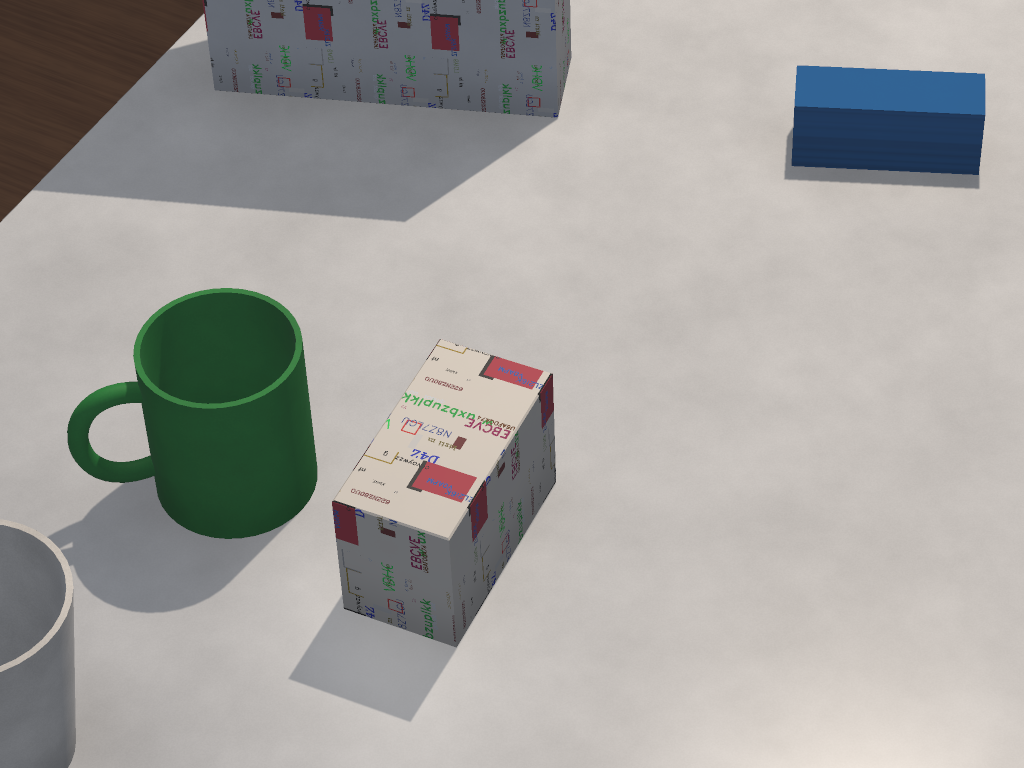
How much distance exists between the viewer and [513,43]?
1.567 metres

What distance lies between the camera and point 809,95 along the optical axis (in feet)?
5.065

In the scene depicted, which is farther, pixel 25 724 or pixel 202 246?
pixel 202 246

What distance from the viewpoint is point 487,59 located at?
1.578m

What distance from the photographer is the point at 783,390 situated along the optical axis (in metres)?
1.455

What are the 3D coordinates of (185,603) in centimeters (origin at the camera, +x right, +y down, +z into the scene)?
(-15.1, 10.1, 137.3)

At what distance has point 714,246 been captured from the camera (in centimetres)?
152.8

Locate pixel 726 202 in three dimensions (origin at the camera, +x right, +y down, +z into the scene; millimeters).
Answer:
(112, -95, 1550)

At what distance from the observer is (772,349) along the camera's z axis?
147.5 cm

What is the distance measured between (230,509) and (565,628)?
0.548 ft

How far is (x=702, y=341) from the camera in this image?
148.0 centimetres

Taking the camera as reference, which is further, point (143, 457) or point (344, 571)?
point (143, 457)

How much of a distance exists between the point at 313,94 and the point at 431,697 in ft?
1.372

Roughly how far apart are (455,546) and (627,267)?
264mm

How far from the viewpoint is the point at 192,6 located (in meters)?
2.771

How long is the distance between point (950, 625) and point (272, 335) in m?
0.342

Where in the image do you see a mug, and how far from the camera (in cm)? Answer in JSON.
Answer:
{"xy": [217, 445], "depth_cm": 135.3}

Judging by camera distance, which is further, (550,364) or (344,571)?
(550,364)
